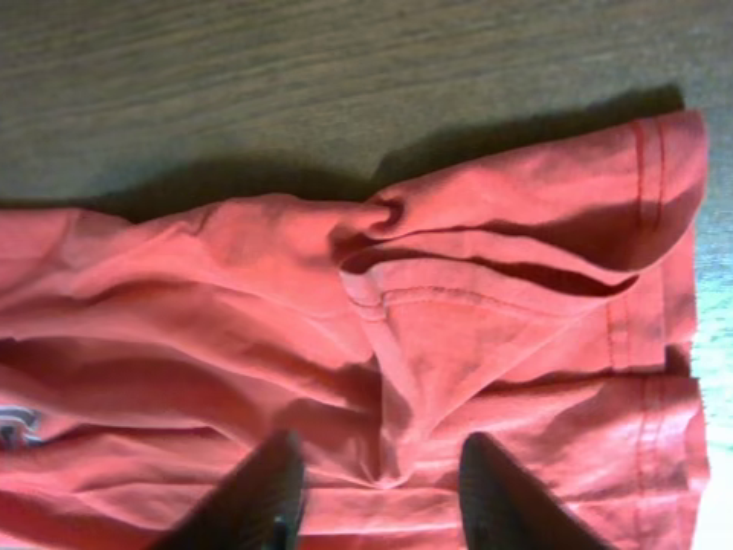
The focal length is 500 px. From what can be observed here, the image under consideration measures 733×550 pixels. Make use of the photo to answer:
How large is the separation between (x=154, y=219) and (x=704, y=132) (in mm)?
196

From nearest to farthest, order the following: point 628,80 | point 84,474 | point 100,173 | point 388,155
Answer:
point 628,80 → point 388,155 → point 100,173 → point 84,474

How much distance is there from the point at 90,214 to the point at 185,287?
49 millimetres

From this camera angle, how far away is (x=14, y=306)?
242mm

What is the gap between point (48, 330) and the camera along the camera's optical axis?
0.239 meters

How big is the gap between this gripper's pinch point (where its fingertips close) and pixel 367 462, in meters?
0.123

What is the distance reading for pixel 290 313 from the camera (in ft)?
0.692

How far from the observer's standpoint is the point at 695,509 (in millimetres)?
214

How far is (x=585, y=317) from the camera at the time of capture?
7.56 inches

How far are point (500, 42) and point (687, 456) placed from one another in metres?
0.174

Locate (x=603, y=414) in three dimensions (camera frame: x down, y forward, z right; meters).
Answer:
(0.056, 0.196, 0.096)

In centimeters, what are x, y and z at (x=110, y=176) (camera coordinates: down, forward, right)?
(-4.2, 21.0, -10.8)

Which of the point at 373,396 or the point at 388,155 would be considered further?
the point at 373,396

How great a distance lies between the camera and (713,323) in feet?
0.607

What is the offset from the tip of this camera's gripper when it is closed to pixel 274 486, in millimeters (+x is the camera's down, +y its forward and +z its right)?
(-3, -21, -16)

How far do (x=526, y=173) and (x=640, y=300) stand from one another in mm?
68

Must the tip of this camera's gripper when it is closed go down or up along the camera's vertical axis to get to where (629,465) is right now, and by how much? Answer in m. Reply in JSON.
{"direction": "down", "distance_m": 0.044}

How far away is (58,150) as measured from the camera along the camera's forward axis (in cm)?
21.0

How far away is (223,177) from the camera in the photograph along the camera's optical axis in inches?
7.86

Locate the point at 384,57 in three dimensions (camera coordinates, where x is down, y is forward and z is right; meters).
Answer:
(-0.074, 0.167, 0.006)

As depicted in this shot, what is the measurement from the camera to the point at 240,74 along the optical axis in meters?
0.180

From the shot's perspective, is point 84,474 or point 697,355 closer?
point 697,355

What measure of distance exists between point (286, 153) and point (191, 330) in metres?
0.091

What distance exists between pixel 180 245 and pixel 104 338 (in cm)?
7.5

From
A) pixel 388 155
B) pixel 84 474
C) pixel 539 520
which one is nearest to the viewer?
pixel 539 520

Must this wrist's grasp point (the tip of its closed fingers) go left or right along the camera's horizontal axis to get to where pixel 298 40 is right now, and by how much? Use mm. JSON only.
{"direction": "left", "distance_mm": 26}
